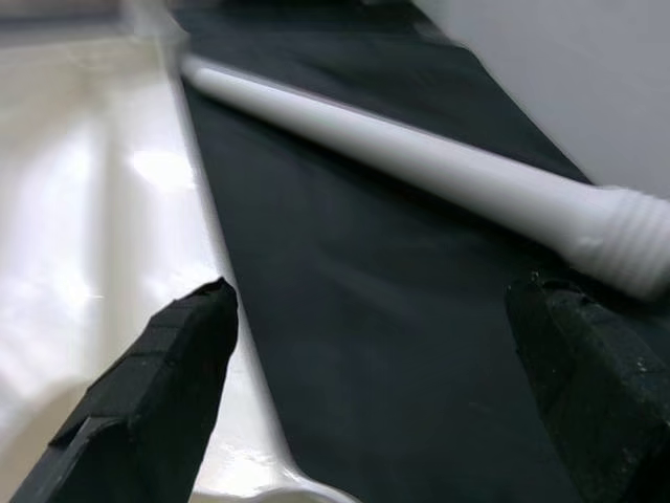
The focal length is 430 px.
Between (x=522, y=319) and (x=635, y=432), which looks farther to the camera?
(x=522, y=319)

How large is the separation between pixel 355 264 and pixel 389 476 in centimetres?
11.6

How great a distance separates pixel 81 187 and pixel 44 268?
0.274ft

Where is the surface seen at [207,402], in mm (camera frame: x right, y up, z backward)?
(-25, -32, -83)

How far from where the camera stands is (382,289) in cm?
23.0

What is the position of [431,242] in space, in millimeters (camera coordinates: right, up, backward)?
(60, -1, -261)

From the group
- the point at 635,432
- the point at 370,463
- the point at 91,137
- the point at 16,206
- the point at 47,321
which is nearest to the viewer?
the point at 635,432

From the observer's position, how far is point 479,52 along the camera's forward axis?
19.25 inches

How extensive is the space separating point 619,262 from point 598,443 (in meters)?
0.181

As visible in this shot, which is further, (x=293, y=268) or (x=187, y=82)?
(x=187, y=82)

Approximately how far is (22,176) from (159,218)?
12.9 cm

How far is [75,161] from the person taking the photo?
12.83 inches

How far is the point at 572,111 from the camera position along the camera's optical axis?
1.172 ft

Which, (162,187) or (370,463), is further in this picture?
(162,187)

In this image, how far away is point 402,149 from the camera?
289mm

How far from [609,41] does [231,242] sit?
31.5 centimetres

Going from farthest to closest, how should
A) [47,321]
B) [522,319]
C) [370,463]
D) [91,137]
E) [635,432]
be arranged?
[91,137]
[47,321]
[370,463]
[522,319]
[635,432]

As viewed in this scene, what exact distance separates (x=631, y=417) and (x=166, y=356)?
71 mm

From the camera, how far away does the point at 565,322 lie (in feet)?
0.256

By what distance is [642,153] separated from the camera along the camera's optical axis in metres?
0.296

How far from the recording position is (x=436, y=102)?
1.434ft

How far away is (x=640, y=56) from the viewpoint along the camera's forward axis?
11.64 inches

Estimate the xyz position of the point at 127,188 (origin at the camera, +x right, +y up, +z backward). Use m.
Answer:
(-0.140, 0.036, -0.286)
